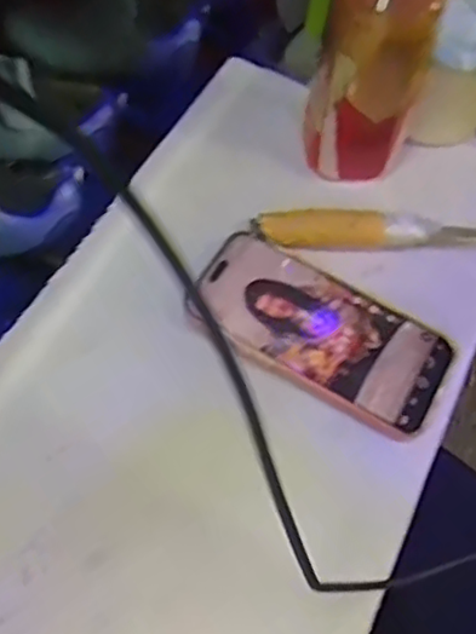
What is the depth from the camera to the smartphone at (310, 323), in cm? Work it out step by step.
Edges: (203, 271), (435, 396)
True span parallel to the image plane: about 16.4 cm
Span in the image = sqrt((435 - 203)^2 + (396 - 271)^2) = 264 px
Focal length: about 750 px
Distance from the camera = focal length * true span / span in the image = 750 * 16.4 / 264 = 46.6 cm
